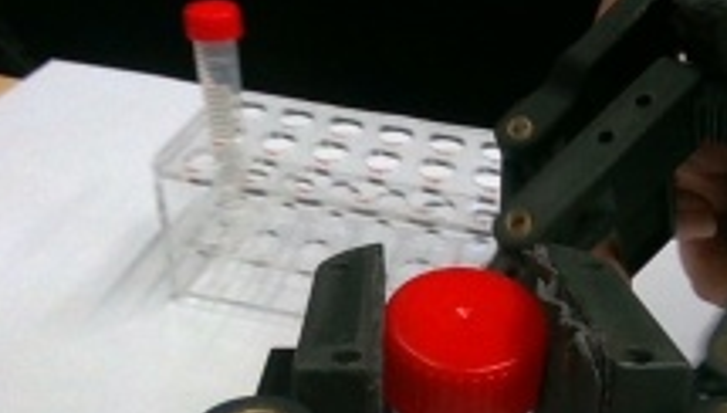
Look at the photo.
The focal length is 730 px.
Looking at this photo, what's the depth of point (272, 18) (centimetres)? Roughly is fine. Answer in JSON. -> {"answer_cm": 105}
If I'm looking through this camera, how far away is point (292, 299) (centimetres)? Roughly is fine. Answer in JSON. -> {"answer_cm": 34}
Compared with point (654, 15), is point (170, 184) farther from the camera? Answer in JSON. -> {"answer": true}
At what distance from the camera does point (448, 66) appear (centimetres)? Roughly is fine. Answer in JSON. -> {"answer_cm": 95}
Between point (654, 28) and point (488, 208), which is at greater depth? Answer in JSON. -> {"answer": "point (488, 208)"}
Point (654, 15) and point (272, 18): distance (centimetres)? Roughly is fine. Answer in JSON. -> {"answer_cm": 93}
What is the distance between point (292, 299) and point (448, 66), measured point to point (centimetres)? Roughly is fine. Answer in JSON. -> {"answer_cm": 66}
